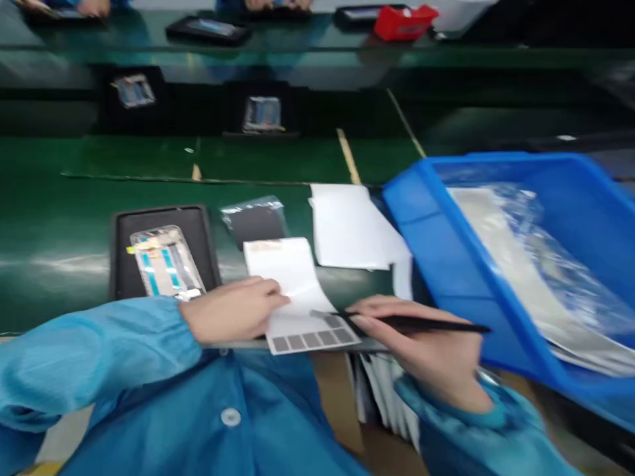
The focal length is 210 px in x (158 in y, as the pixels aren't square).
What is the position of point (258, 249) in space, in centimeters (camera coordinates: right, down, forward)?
(-8.5, 2.4, 32.3)

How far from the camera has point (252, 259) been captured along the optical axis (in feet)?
1.036

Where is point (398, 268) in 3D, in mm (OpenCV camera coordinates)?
(112, 62, 427)

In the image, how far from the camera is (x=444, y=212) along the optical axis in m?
0.387

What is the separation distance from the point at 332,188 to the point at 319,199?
42 mm

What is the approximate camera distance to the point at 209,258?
28.1 centimetres

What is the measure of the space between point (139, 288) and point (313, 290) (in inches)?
10.11

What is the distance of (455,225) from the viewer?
1.240 feet

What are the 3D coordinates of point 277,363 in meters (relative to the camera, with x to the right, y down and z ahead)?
(-0.073, 0.315, 0.417)

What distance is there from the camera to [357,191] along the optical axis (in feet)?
1.472

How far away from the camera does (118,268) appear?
0.700 feet

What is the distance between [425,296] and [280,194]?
0.986 ft

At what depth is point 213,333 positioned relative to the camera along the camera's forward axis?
0.632 feet

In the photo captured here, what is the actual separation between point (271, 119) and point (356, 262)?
0.413m

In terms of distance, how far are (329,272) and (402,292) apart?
110 mm

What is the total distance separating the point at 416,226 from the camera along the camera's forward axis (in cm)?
43.3

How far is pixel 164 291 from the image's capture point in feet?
0.781

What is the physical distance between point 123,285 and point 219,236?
0.174 meters
